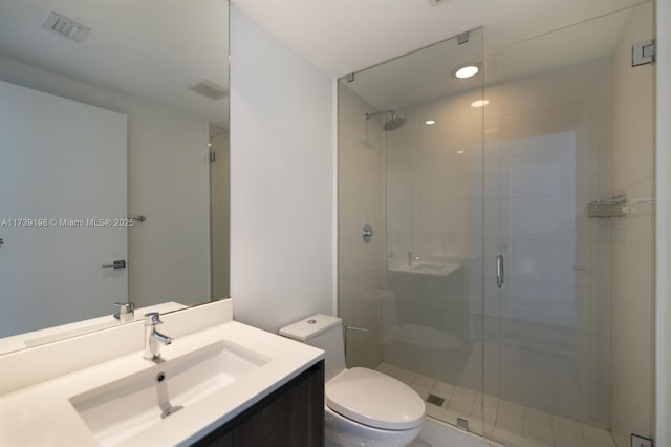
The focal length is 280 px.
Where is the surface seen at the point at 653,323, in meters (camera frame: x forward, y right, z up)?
(1.23, 1.38, -0.43)

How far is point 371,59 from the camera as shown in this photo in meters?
1.83

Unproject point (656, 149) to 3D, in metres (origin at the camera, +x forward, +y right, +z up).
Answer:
(1.23, 1.39, 0.32)

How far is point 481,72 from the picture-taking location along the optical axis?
1799 millimetres

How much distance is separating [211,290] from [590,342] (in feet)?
7.60

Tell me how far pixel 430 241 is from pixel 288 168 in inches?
48.6

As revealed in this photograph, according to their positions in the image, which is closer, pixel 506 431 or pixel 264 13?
pixel 264 13

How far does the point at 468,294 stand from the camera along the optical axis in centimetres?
211

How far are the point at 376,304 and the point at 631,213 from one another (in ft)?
5.27

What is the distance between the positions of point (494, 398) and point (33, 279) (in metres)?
2.60

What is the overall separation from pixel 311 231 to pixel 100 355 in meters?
1.18

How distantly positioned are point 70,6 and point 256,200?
3.03 ft

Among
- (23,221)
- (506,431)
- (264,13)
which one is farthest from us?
(506,431)

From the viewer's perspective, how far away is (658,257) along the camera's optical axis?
1215mm

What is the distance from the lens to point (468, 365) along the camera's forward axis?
2102 mm

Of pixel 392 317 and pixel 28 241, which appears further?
pixel 392 317

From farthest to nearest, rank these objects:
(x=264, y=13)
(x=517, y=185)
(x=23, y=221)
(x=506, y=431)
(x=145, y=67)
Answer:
1. (x=517, y=185)
2. (x=506, y=431)
3. (x=264, y=13)
4. (x=145, y=67)
5. (x=23, y=221)

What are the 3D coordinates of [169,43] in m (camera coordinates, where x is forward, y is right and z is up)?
(1.21, -0.71, 0.76)

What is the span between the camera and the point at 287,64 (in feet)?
5.45

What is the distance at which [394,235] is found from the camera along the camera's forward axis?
2.31m

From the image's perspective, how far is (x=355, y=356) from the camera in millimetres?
2115

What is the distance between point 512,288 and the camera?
2.05 meters
